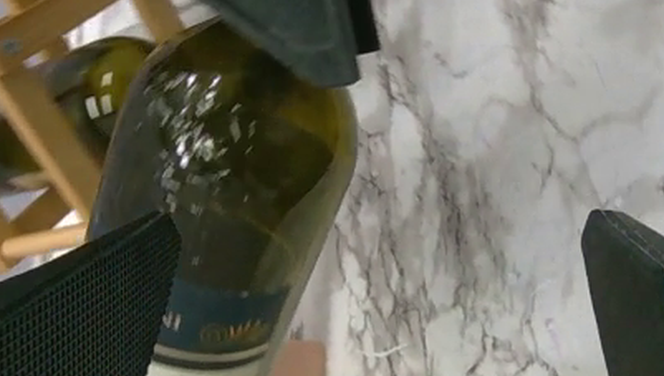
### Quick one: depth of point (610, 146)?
I'd say 37.9 cm.

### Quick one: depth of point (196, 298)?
I'd say 23.2 cm.

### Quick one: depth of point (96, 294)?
I'd say 11.8 cm.

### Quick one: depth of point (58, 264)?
I'd say 11.6 cm.

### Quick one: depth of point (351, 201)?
I'd say 49.2 cm.

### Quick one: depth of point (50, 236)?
I'd say 41.7 cm.

